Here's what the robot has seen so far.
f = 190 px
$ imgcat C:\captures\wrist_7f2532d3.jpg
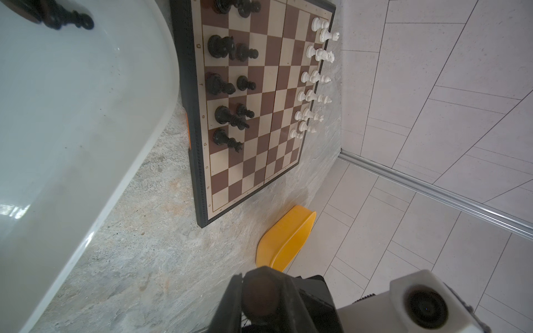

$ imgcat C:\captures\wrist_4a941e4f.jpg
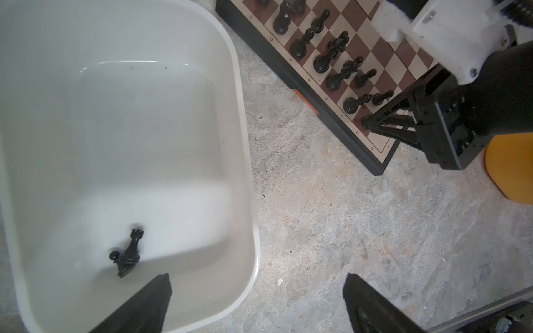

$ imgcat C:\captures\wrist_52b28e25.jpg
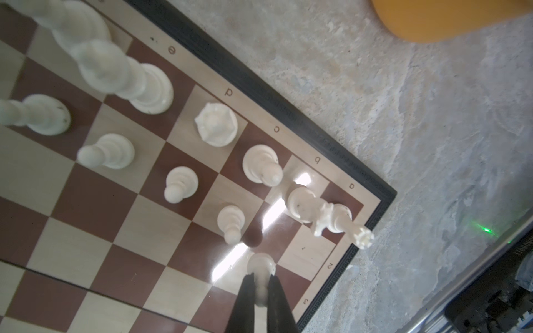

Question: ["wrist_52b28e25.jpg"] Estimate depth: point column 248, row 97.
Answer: 10 centimetres.

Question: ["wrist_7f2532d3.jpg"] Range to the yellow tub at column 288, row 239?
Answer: 51 centimetres.

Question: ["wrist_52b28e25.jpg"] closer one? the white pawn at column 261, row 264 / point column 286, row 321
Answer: Point column 286, row 321.

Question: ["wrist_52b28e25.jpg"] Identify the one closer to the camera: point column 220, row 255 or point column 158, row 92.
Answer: Point column 158, row 92.

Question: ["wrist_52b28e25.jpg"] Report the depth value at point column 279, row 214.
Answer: 12 centimetres.

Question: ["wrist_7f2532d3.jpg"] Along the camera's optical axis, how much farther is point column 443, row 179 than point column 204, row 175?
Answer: 38 centimetres.

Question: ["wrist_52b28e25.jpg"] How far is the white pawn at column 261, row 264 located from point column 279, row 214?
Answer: 3 centimetres.

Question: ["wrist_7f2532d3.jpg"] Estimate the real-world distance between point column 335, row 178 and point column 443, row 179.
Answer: 35 centimetres.

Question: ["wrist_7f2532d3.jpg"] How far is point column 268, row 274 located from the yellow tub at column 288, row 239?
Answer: 45 centimetres.

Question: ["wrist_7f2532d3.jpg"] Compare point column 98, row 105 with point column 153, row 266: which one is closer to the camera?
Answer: Point column 98, row 105.

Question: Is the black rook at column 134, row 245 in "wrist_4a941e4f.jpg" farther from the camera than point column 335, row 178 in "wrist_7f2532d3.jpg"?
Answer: No.

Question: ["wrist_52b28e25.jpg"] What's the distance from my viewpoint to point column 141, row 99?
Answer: 8 centimetres.

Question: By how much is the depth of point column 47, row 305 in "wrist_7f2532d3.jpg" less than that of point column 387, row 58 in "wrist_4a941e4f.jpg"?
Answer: 15 centimetres.

